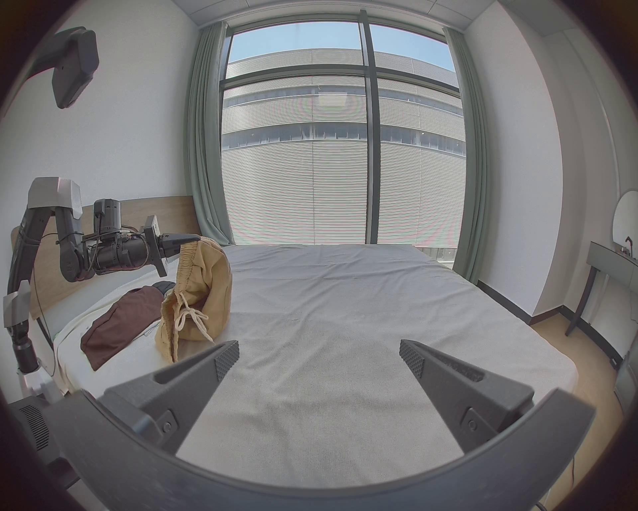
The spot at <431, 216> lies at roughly 140.0 cm from the camera.
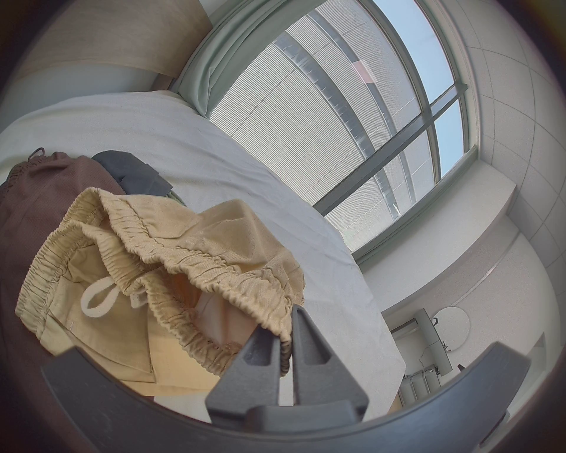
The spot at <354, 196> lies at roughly 148.3 cm from the camera.
